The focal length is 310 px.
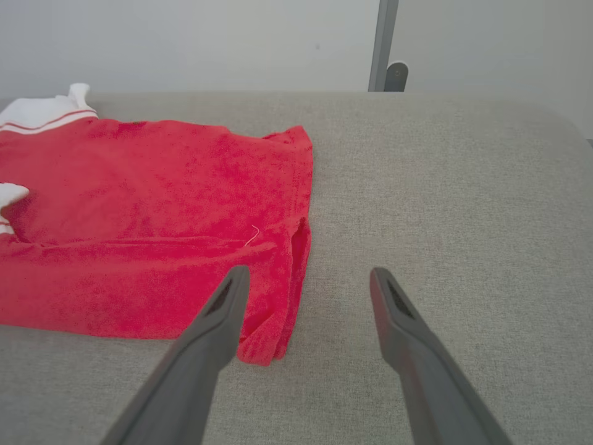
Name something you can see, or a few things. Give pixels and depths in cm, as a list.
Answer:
- garment (126, 203): 28.4 cm

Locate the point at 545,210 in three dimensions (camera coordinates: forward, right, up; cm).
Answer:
(27.7, 23.7, 1.1)

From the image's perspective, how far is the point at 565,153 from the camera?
317 mm

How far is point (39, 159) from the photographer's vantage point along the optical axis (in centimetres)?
33.3

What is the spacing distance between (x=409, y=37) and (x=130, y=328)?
66.8 cm

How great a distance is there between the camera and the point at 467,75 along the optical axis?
633 millimetres

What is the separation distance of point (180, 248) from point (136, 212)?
64 mm

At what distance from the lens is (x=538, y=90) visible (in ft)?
2.079

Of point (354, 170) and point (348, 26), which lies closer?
point (354, 170)

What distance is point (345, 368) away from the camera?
210 mm

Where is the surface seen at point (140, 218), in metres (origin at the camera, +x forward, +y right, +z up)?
(0.272, -0.138, 0.003)

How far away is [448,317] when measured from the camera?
0.734 ft

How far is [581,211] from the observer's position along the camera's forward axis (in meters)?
0.277

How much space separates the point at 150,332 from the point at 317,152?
0.736 ft

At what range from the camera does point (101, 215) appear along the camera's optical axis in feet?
0.919

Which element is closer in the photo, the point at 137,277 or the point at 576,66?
the point at 137,277

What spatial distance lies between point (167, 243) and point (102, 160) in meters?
0.143

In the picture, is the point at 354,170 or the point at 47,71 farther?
the point at 47,71
